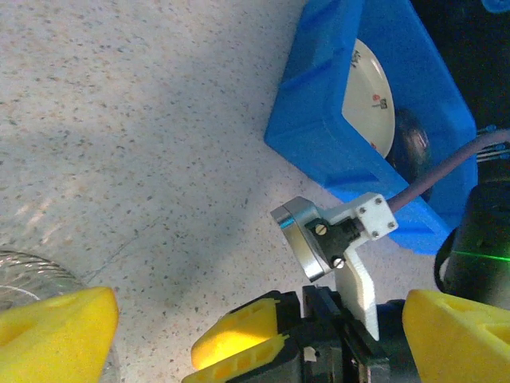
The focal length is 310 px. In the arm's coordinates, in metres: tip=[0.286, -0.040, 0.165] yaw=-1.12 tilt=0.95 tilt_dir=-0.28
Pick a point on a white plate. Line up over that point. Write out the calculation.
White plate: at (367, 108)
Spot straight below the gripper: (101, 272)
Error right in the image ≈ 0.290 m
Error up in the image ≈ 0.194 m
Image right, in the arm's axes = (cos(yaw), sin(yaw)) = (cos(-1.12), sin(-1.12)) = (0.436, -0.900)
Image up, in the arm's axes = (-sin(yaw), cos(yaw)) = (0.900, 0.436)
Move = error right × image right + error up × image up = 0.290 × (0.436, -0.900) + 0.194 × (0.900, 0.436) = (0.301, -0.176) m
New position = tip + move = (0.286, -0.040) + (0.301, -0.176) = (0.587, -0.216) m
Distance to move = √(0.301² + (-0.176)²) = 0.349 m
Already lined up (within 0.02 m)? 0.349 ≥ 0.02, so no
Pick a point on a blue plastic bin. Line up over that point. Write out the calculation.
Blue plastic bin: at (308, 132)
Spot straight below the gripper: (101, 272)
Error right in the image ≈ 0.137 m
Error up in the image ≈ 0.115 m
Image right, in the arm's axes = (cos(yaw), sin(yaw)) = (cos(-1.12), sin(-1.12)) = (0.436, -0.900)
Image up, in the arm's axes = (-sin(yaw), cos(yaw)) = (0.900, 0.436)
Move = error right × image right + error up × image up = 0.137 × (0.436, -0.900) + 0.115 × (0.900, 0.436) = (0.163, -0.073) m
New position = tip + move = (0.286, -0.040) + (0.163, -0.073) = (0.449, -0.113) m
Distance to move = √(0.163² + (-0.073)²) = 0.179 m
Already lined up (within 0.02 m)? 0.179 ≥ 0.02, so no
